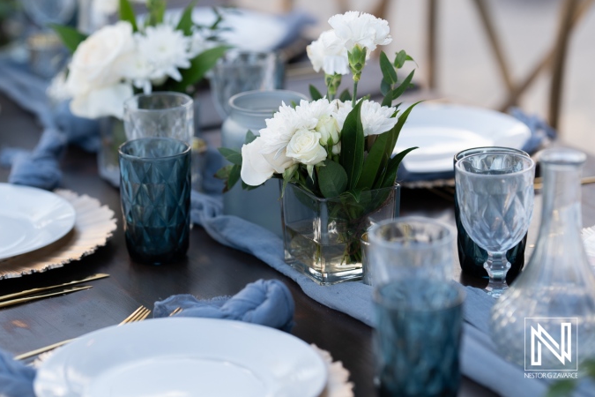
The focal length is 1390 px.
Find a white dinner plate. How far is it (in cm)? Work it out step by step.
Position in the image: (455, 135)
Edge pixels: (397, 144), (525, 124)
Size in the image = √((525 - 397)² + (144 - 124)²) = 130 px
Actual size ≈ 17.2 cm
Depth = focal length × actual size / size in the image = 1390 × 17.2 / 130 = 183.9 cm
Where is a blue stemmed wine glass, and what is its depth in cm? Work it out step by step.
Position in the image: (496, 206)
Edge pixels: (494, 152), (498, 296)
Size in the image = √((498 - 494)² + (296 - 152)²) = 144 px
Actual size ≈ 14.1 cm
Depth = focal length × actual size / size in the image = 1390 × 14.1 / 144 = 136.1 cm
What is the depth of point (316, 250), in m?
1.420
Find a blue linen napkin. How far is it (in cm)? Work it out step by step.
Position in the image: (527, 147)
Edge pixels: (398, 181), (550, 126)
Size in the image = √((550 - 398)² + (181 - 126)²) = 162 px
Actual size ≈ 21.0 cm
Depth = focal length × actual size / size in the image = 1390 × 21.0 / 162 = 180.2 cm
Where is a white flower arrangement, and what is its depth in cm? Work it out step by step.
Position in the image: (331, 123)
Edge pixels: (286, 183), (390, 36)
Size in the image = √((390 - 286)² + (183 - 36)²) = 180 px
Actual size ≈ 17.8 cm
Depth = focal length × actual size / size in the image = 1390 × 17.8 / 180 = 137.5 cm
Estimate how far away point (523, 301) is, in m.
1.229
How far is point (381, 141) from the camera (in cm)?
138.7
